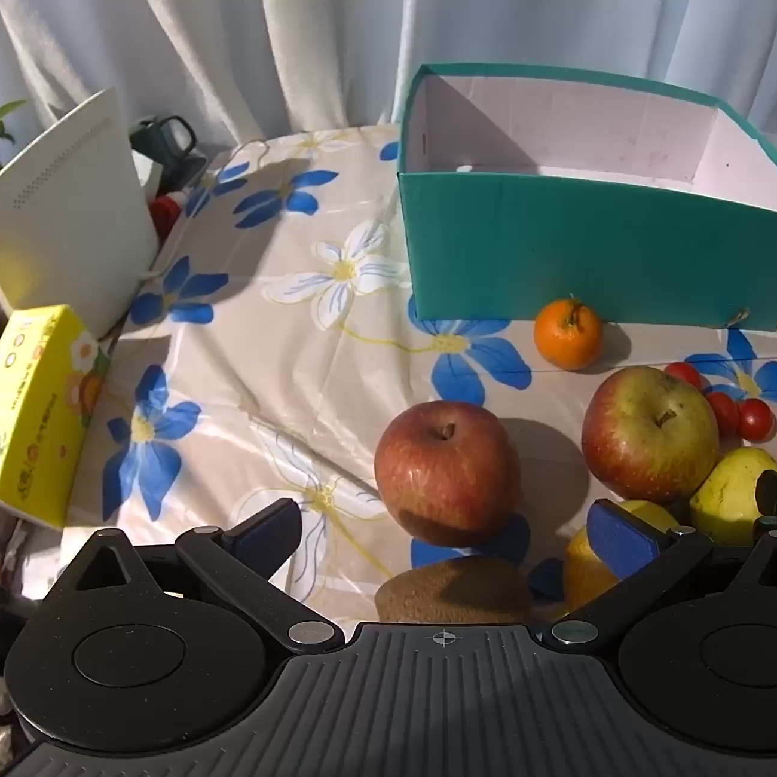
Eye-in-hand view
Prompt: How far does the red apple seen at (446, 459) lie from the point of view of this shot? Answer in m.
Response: ~0.175 metres

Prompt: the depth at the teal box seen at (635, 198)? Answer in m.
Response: ~0.192 metres

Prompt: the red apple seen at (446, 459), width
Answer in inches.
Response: ~2.4 inches

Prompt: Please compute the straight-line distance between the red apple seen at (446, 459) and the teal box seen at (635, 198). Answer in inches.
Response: ~6.2 inches

